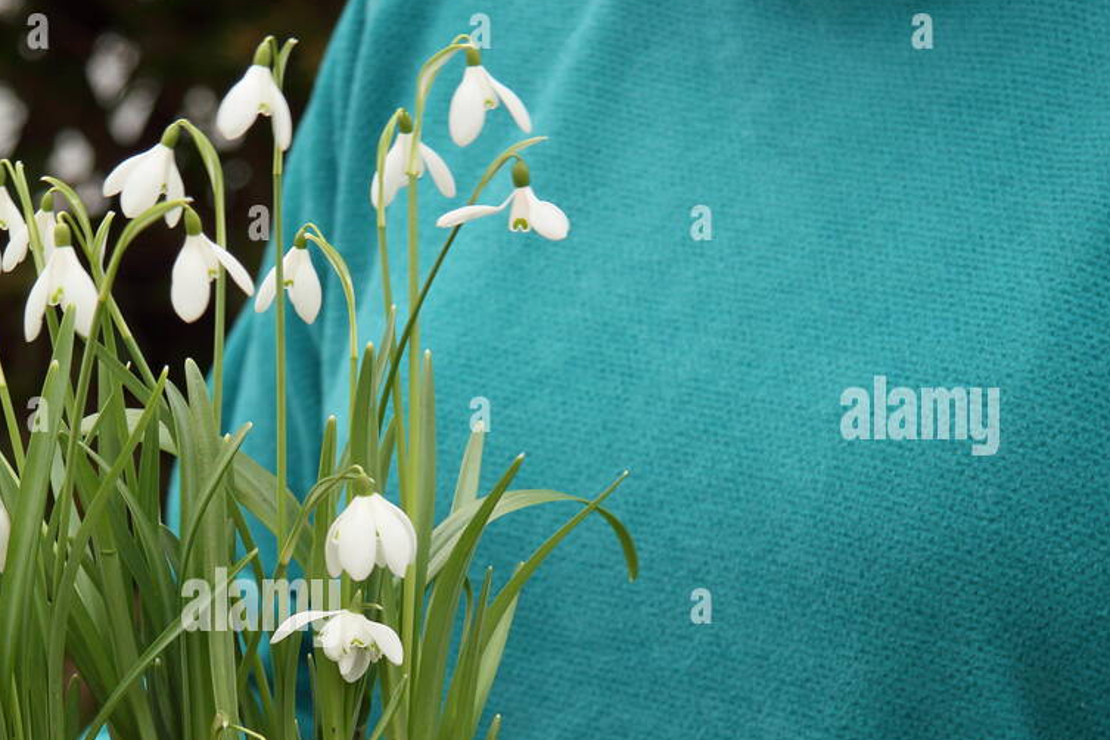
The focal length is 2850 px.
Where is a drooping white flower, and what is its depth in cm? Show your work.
Position in the image: (348, 639)
Edge pixels: (282, 621), (403, 655)
Apparent span = √((403 - 282)² + (655 - 621)²) = 126 px
Actual span ≈ 3.0 cm
Distance from the camera = focal length × actual span / apparent span = 2850 × 3.0 / 126 = 67.9 cm
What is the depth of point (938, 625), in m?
0.835
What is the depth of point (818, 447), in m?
0.851
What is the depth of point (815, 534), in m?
0.849
